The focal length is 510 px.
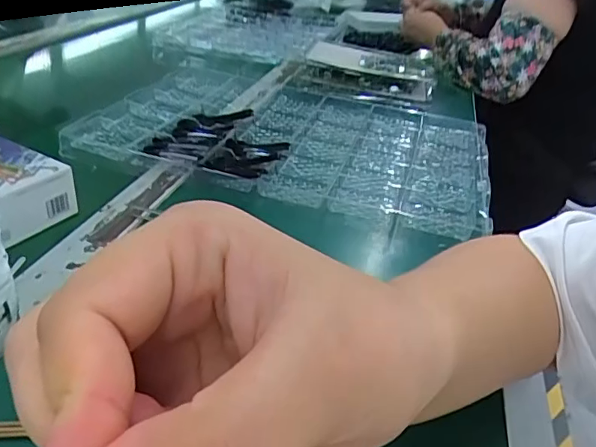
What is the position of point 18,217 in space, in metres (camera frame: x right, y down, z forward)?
(-0.221, -0.004, 0.405)

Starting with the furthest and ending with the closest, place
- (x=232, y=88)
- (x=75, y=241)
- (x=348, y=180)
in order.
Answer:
1. (x=232, y=88)
2. (x=348, y=180)
3. (x=75, y=241)

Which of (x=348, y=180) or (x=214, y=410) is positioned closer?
(x=214, y=410)

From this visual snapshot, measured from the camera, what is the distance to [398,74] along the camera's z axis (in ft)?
2.53

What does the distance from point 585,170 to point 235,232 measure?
3.626 feet

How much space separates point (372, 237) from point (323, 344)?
37.0 centimetres

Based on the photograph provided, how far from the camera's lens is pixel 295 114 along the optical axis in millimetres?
683

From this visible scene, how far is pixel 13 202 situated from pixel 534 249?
1.216 ft

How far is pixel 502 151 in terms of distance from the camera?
3.048 ft

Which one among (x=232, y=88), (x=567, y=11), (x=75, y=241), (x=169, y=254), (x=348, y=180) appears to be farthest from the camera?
(x=567, y=11)

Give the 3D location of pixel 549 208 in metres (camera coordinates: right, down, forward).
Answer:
(0.525, -0.031, 1.070)

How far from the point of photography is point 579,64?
0.92 metres

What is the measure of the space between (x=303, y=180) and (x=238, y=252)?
16.39 inches

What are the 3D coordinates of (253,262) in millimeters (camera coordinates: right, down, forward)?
(-11, 10, 125)

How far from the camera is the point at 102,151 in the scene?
0.52 meters

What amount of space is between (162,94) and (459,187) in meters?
0.39

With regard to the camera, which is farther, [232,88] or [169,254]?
[232,88]

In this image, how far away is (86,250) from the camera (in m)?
0.40

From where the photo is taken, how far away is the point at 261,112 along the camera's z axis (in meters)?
0.68

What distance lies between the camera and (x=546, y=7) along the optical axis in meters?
0.82

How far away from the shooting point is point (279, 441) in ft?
0.31

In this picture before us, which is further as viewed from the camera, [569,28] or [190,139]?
[569,28]

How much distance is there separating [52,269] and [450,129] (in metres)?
0.52
